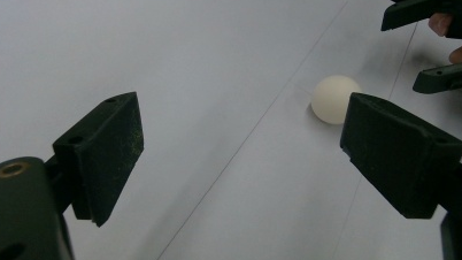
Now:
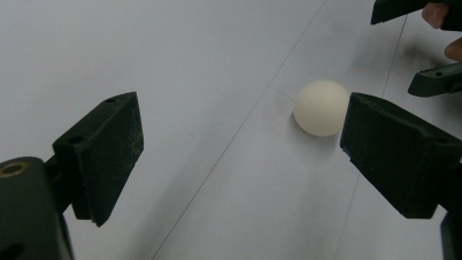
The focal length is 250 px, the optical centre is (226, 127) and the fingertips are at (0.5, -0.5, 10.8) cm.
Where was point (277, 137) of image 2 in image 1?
[296, 124]
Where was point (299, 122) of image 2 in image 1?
[316, 112]
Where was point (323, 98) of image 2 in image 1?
[338, 90]
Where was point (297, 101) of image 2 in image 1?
[313, 94]
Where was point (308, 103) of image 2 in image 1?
[324, 94]
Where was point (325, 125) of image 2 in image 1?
[339, 114]
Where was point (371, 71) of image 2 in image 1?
[381, 74]
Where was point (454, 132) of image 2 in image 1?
[455, 132]
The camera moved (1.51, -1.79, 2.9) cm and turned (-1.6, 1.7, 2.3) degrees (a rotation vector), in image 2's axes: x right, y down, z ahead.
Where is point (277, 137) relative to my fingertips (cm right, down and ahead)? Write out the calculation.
Same point in image 1: (296, 124)
Lens distortion: small
With the camera's turn undone = (296, 124) rotated by (1.6, -1.7, -2.3) degrees = (288, 114)
Disparity in y = 114 - 137 = -23 px
Pixels from centre = 114 - 127 = -13 px
Depth = (focal length * move down - pixels from centre * move ahead) / disparity = (250 * (-1.79) - (-13) * 2.9) / (-23) = (-447.5 - (-37.7)) / (-23) = -409.8 / (-23) = 17.8 cm
Right of the camera = (x - centre x) * depth / focal length = (277 - 226) * 17.8 / 250 = 3.6 cm
Down from the camera = (y - centre y) * depth / focal length = (137 - 127) * 17.8 / 250 = 0.7 cm
Offset = (right, down, depth) - fingertips = (3.6, 0.7, 17.8) - (0.5, -0.5, 10.8) = (3.1, 1.2, 7.0) cm
Would the fingertips close on that exact spot? no
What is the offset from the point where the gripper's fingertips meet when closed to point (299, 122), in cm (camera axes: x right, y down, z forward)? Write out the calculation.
Same point in image 1: (316, 112)
Lens distortion: small
With the camera's turn undone = (316, 112) rotated by (1.6, -1.7, -2.3) degrees = (307, 102)
Disparity in y = 102 - 122 = -20 px
Pixels from centre = 102 - 127 = -25 px
Depth = (focal length * move down - pixels from centre * move ahead) / disparity = (250 * (-1.79) - (-25) * 2.9) / (-20) = (-447.5 - (-72.5)) / (-20) = -375 / (-20) = 18.8 cm
Right of the camera = (x - centre x) * depth / focal length = (299 - 226) * 18.8 / 250 = 5.5 cm
Down from the camera = (y - centre y) * depth / focal length = (122 - 127) * 18.8 / 250 = -0.4 cm
Offset = (right, down, depth) - fingertips = (5.5, -0.4, 18.8) - (0.5, -0.5, 10.8) = (5.0, 0.1, 8.0) cm
Would the fingertips close on that exact spot? no
